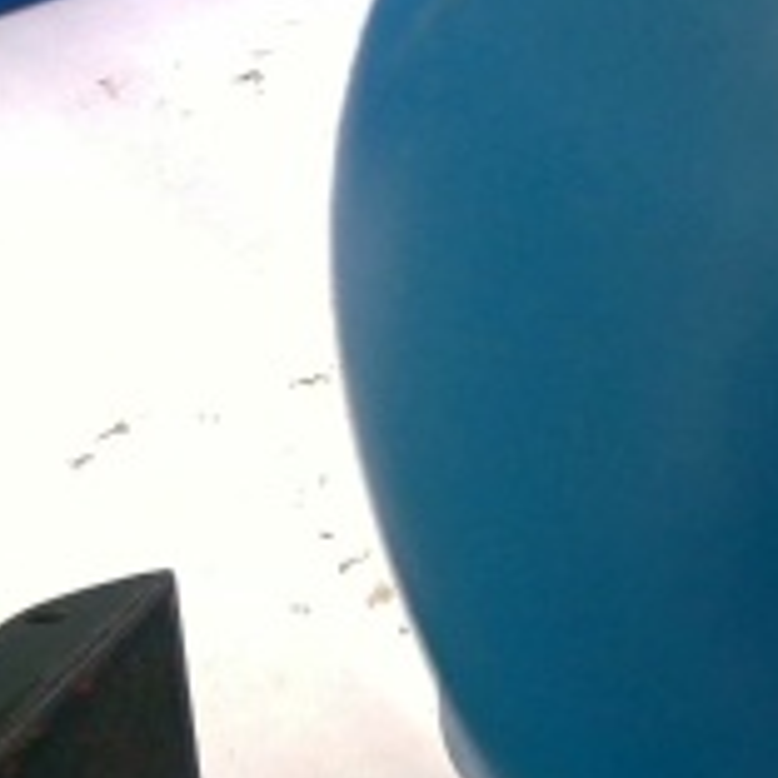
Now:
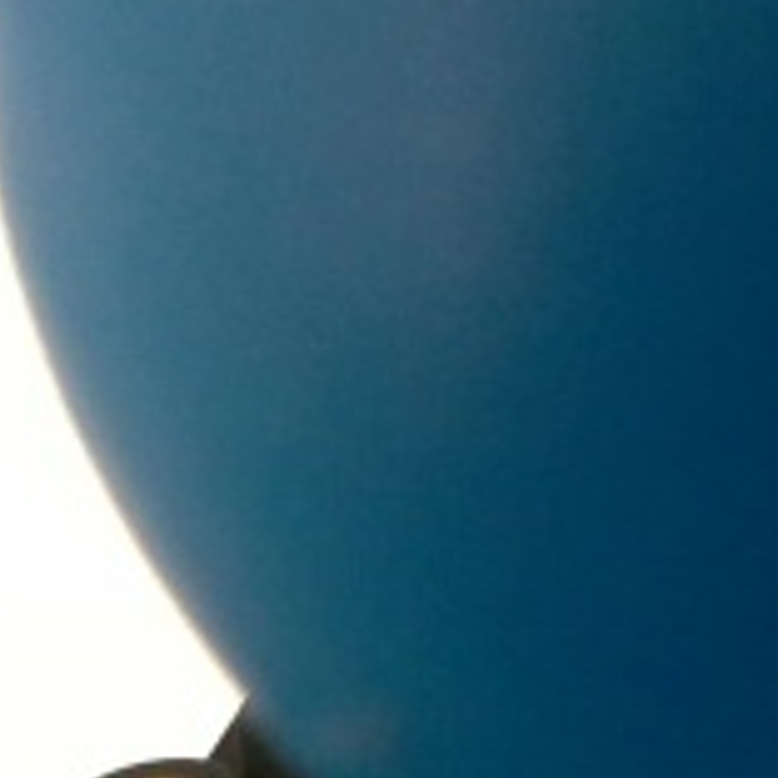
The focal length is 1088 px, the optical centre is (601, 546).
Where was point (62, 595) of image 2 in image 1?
hidden
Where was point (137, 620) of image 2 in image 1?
hidden
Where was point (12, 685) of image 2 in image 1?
hidden
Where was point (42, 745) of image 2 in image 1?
out of view
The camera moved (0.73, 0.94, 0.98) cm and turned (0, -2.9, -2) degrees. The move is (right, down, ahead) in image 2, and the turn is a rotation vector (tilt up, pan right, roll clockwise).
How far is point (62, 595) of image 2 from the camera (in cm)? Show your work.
In image 1: hidden, so can't triangulate
Estimated depth ~ 20.1 cm
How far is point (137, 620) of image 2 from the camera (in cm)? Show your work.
In image 1: hidden, so can't triangulate
Estimated depth ~ 19.9 cm
